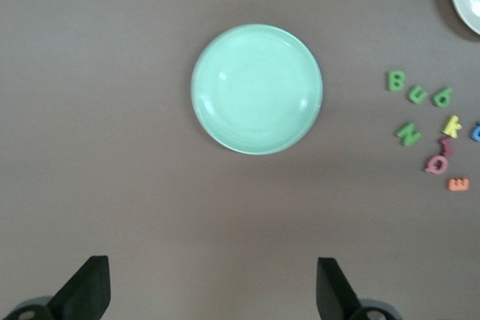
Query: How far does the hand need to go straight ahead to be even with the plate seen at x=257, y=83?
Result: 0.414 m.
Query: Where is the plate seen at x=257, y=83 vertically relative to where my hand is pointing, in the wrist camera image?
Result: Up: 0.124 m.
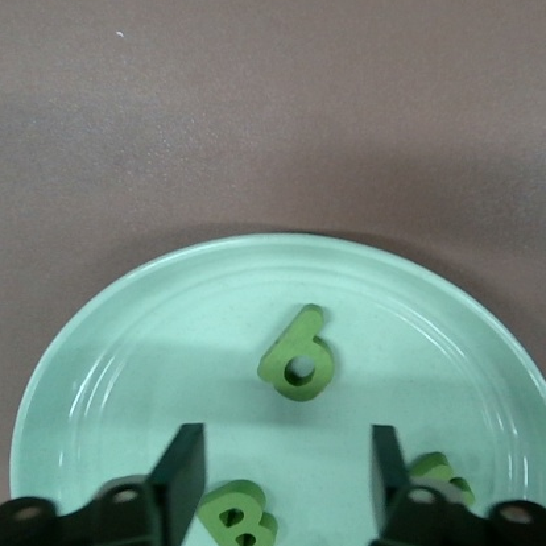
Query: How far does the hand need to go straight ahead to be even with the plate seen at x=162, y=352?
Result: 0.032 m.
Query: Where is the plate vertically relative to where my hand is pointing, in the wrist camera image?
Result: Up: 0.030 m.
